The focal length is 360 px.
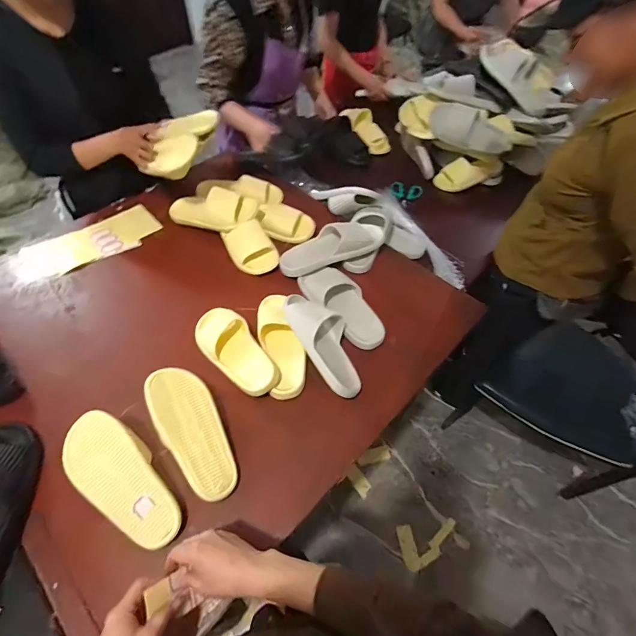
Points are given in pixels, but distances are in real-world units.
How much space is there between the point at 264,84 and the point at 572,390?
177.0 centimetres

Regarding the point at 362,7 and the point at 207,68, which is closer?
the point at 207,68

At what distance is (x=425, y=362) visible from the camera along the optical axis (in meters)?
0.745

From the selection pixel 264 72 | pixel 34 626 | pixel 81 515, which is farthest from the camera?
pixel 264 72

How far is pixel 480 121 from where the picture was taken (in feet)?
3.972

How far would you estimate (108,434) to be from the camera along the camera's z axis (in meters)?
0.615

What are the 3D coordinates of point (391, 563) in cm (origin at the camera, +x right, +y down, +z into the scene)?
(29.2, 97.4, 141.9)

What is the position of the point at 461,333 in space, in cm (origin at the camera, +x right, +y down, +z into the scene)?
(32.2, 3.4, 80.4)

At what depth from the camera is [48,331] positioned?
2.637 ft

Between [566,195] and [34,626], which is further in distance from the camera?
[566,195]

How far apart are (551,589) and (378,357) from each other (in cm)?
130.6

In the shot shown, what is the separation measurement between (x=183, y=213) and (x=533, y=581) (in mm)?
1834

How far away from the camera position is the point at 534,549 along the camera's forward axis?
139.7 cm

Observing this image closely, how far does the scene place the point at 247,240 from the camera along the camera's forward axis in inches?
37.13

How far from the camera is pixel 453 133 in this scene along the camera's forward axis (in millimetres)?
1261

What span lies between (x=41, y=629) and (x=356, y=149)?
1.580 metres

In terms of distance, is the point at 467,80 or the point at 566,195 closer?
the point at 566,195

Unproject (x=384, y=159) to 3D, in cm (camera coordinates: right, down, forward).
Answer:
(27.6, -65.4, 147.5)

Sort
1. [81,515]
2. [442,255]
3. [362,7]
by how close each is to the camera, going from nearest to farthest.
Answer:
[81,515], [442,255], [362,7]

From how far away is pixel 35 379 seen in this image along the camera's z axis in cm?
73.5

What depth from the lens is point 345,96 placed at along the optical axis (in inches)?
72.96

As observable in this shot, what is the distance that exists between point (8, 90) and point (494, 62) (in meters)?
1.548

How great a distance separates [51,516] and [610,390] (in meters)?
1.827
